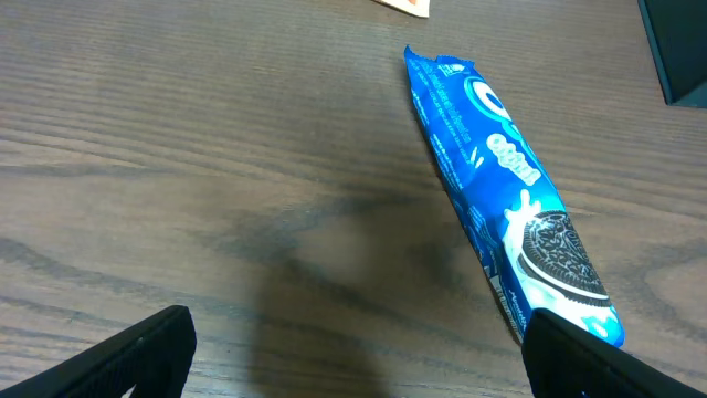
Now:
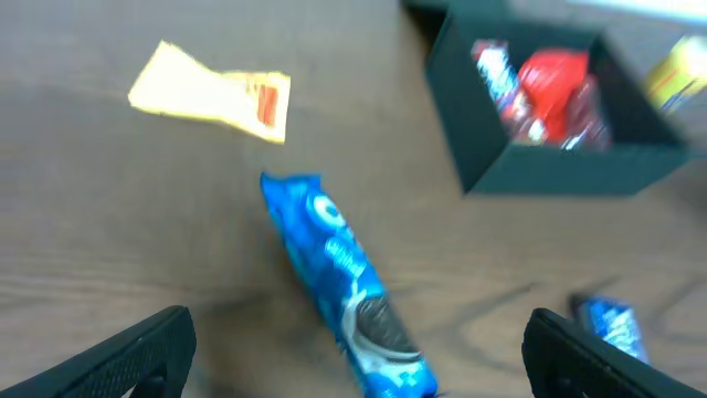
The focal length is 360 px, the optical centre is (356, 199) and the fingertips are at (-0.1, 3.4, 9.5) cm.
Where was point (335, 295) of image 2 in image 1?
[497, 203]
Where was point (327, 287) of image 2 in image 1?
[485, 193]
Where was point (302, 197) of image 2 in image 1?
[456, 77]
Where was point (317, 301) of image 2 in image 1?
[468, 209]
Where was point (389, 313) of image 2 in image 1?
[571, 237]
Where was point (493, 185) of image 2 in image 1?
out of view
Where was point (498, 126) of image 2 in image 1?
out of view
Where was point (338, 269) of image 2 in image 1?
[503, 171]
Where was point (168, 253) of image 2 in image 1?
[291, 137]
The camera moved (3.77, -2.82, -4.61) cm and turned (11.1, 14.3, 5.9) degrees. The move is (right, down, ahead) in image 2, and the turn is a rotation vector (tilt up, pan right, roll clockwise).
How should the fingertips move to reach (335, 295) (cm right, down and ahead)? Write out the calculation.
Match in image 1: (497, 203)
Lens distortion: small
Corrected for the turn = (497, 203) rotated by (-11.1, -14.3, -5.9) degrees = (405, 262)
Shift in x = 405 - 335 = 70 px
Pixels from centre = 405 - 356 = 49 px
Depth = (focal length * move right - pixels from centre * move ahead) / shift = (360 * 3.77 - 49 * (-4.61)) / 70 = (1357.2 - (-225.89)) / 70 = 1583.09 / 70 = 22.6 cm
Right of the camera = (x - centre x) * depth / focal length = (335 - 356) * 22.6 / 360 = -1.3 cm
Down from the camera = (y - centre y) * depth / focal length = (295 - 199) * 22.6 / 360 = 6.0 cm
Offset = (right, down, depth) - fingertips = (-1.3, 6.0, 22.6) - (-0.1, 3.4, 9.5) = (-1.2, 2.6, 13.1) cm
Between the fingers? no
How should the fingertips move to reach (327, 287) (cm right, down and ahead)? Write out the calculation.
Match in image 1: (485, 193)
Lens distortion: small
Corrected for the turn = (485, 193) rotated by (-11.1, -14.3, -5.9) degrees = (393, 254)
Shift in x = 393 - 327 = 66 px
Pixels from centre = 393 - 356 = 37 px
Depth = (focal length * move right - pixels from centre * move ahead) / shift = (360 * 3.77 - 37 * (-4.61)) / 66 = (1357.2 - (-170.57)) / 66 = 1527.77 / 66 = 23.1 cm
Right of the camera = (x - centre x) * depth / focal length = (327 - 356) * 23.1 / 360 = -1.9 cm
Down from the camera = (y - centre y) * depth / focal length = (287 - 199) * 23.1 / 360 = 5.6 cm
Offset = (right, down, depth) - fingertips = (-1.9, 5.6, 23.1) - (-0.1, 3.4, 9.5) = (-1.8, 2.2, 13.6) cm
Between the fingers? no
